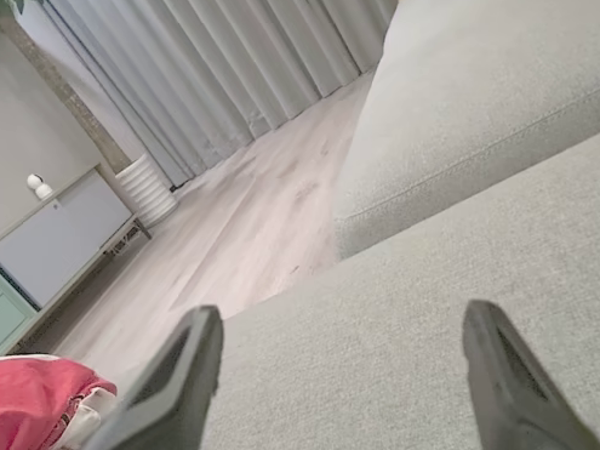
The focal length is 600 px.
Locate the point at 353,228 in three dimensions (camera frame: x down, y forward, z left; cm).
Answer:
(0.5, 73.0, -6.6)

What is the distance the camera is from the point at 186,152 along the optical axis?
4.404 metres

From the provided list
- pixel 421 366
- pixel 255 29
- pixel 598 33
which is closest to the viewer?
pixel 421 366

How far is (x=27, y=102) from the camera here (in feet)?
12.049

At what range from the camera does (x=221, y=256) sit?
2.272 meters

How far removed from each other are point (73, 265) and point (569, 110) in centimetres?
261.9

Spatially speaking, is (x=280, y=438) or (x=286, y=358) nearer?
(x=280, y=438)

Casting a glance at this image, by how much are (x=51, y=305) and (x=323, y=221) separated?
1410 mm

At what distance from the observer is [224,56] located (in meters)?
4.053

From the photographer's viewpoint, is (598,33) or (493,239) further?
(598,33)

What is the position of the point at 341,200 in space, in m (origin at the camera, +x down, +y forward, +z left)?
(-0.031, 0.786, -0.055)

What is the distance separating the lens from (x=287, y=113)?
4.146 m

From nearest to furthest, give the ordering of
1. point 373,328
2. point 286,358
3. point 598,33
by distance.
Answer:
point 373,328, point 286,358, point 598,33

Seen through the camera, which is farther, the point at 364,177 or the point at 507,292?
the point at 364,177

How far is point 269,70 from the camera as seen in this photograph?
4.040m

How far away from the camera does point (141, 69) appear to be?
420.0 cm

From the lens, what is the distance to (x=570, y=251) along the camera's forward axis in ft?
1.012

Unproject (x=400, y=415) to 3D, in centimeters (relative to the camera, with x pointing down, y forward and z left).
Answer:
(9.2, 28.0, -4.9)

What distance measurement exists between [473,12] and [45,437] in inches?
41.03

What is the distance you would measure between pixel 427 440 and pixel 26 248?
269.6 cm

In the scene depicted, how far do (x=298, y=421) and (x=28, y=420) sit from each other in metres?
0.225

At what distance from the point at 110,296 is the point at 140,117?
192.2cm

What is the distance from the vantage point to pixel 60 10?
4.131 meters
